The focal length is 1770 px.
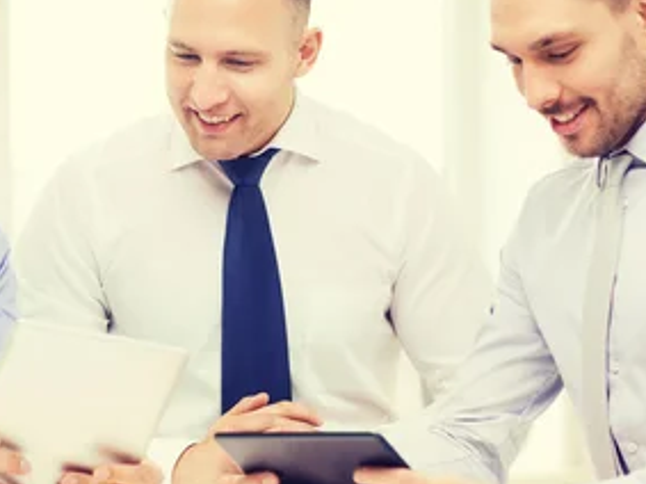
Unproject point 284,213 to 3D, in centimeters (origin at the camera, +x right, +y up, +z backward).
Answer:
(-8, 6, -344)

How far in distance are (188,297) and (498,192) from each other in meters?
1.77

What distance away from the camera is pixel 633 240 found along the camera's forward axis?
8.60ft

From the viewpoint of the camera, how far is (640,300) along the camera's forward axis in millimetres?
2598

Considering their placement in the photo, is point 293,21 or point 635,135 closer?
point 635,135

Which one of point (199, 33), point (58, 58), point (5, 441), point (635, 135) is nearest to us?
point (5, 441)

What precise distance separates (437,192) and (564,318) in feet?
2.77

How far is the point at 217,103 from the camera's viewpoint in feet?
10.5

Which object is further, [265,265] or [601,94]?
[265,265]

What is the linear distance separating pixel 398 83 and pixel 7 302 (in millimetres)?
2285

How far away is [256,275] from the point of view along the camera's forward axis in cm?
330

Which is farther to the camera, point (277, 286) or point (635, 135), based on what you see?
point (277, 286)

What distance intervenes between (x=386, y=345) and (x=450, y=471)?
77 centimetres

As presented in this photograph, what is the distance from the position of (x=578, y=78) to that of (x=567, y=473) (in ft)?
8.20

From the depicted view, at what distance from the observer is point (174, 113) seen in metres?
3.36

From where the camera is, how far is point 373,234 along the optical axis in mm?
3440

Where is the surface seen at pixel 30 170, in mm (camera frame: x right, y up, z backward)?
(-806, 198, -4848)

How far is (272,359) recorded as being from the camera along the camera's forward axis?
10.8ft

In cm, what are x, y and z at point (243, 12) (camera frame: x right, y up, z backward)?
(-15, 42, -321)

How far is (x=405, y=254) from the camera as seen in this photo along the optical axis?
3.46m

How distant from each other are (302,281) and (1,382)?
4.44 ft

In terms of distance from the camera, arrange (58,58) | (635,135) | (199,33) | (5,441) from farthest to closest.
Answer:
(58,58) > (199,33) > (635,135) > (5,441)

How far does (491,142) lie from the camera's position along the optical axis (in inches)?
197
